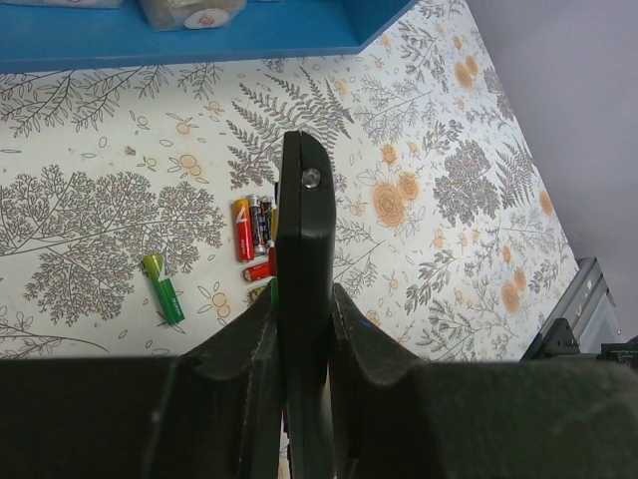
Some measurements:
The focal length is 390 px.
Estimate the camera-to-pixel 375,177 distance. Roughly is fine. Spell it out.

fifteen inches

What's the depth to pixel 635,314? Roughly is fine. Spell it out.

twenty-five inches

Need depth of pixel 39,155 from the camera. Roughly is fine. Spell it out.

eight inches

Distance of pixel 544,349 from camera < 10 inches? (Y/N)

N

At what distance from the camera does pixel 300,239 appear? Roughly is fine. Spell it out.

three inches

